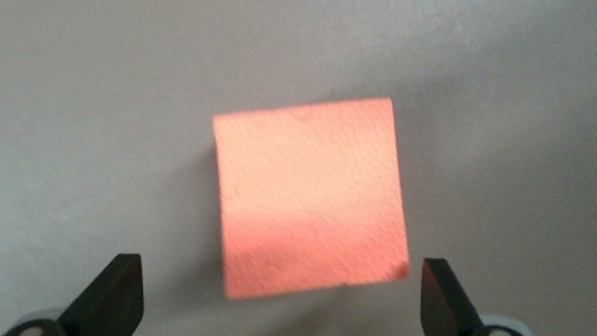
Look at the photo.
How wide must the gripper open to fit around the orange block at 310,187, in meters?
around 0.057 m
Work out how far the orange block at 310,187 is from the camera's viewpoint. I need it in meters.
around 0.152 m
